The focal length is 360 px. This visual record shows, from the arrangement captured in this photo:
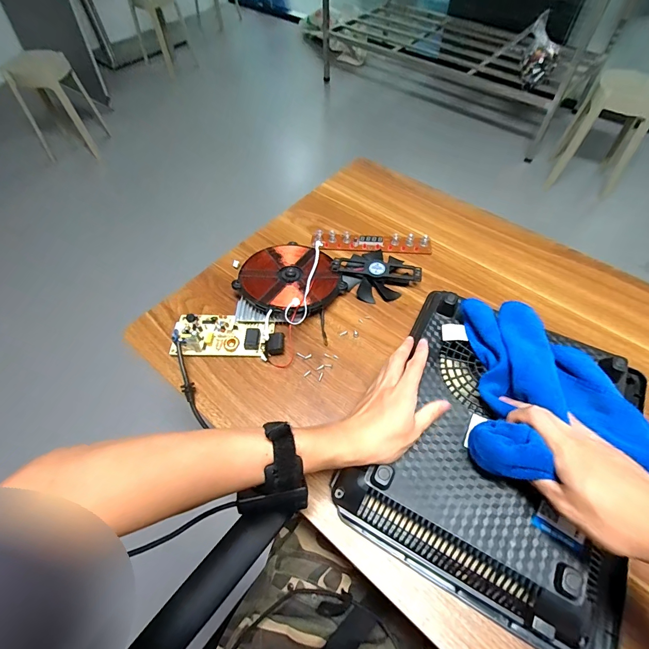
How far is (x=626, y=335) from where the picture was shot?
52.4 centimetres

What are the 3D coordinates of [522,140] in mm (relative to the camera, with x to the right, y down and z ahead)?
(1120, -1044, 2048)

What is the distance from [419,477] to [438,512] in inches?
1.38

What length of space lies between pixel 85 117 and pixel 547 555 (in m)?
2.619

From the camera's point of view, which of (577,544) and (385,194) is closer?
(577,544)

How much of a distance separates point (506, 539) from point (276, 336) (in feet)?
1.132

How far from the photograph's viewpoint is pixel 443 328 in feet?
1.565

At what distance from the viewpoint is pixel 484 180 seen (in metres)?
2.241

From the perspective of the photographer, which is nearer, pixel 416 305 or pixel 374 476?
pixel 374 476

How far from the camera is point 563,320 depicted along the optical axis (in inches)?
21.23

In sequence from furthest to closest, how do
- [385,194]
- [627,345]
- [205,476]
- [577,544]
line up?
1. [385,194]
2. [627,345]
3. [577,544]
4. [205,476]

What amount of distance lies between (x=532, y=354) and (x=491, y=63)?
241.6 cm

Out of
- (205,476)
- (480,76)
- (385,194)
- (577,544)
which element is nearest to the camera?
(205,476)

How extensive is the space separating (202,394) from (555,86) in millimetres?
2455

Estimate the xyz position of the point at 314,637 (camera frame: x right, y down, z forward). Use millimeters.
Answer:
(-13, 396, 458)

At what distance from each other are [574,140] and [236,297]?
1.993 metres

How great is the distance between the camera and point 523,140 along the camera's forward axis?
2044 mm

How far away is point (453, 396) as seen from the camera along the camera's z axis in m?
0.425

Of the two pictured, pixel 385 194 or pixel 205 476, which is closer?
pixel 205 476

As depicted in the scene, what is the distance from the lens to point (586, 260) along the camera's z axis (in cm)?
60.8

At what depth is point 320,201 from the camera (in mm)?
694

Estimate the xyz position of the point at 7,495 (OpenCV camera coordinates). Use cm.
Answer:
(-19.0, 10.3, 21.7)

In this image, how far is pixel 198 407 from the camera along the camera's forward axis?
0.476m
